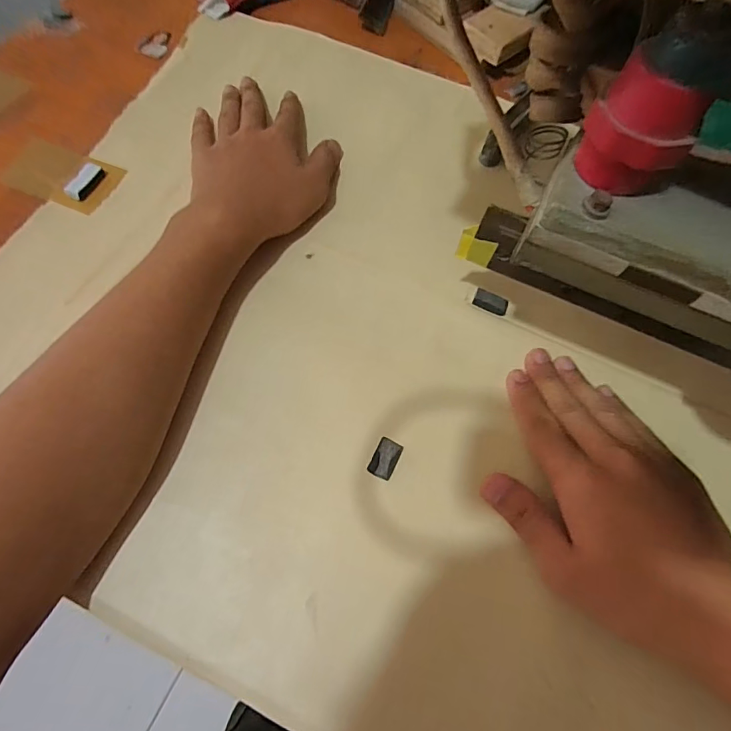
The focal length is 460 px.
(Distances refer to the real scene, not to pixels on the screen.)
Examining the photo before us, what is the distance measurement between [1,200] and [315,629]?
1.255 ft

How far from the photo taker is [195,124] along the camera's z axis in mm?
368

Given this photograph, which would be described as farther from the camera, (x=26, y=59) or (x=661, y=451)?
(x=26, y=59)

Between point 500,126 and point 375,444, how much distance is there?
0.182 m

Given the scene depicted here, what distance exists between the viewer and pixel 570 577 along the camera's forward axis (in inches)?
8.81

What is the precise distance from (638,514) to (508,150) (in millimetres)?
186

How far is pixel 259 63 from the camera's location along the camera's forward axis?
0.408 metres

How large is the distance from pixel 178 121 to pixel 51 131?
0.103 metres

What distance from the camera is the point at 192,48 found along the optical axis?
16.36 inches

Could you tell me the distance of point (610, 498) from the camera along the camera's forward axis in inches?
8.78

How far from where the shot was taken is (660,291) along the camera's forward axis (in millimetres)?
197

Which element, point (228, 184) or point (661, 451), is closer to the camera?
point (661, 451)

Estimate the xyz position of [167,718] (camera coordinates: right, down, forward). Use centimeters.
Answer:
(-41.0, 72.9, 94.2)

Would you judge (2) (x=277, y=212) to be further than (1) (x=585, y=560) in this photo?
Yes

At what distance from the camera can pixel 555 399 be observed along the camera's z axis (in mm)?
275

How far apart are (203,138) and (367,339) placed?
0.209 m

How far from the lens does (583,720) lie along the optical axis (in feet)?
0.757

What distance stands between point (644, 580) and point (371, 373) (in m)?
0.178

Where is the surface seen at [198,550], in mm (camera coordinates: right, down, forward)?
(-92, 102, 250)

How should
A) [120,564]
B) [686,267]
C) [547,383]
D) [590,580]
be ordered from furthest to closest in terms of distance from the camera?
[547,383]
[120,564]
[590,580]
[686,267]

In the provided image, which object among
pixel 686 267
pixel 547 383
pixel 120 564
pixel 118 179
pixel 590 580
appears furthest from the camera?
pixel 118 179

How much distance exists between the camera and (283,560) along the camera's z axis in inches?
9.82

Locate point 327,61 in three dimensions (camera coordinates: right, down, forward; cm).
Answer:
(-3.4, -27.2, 40.8)
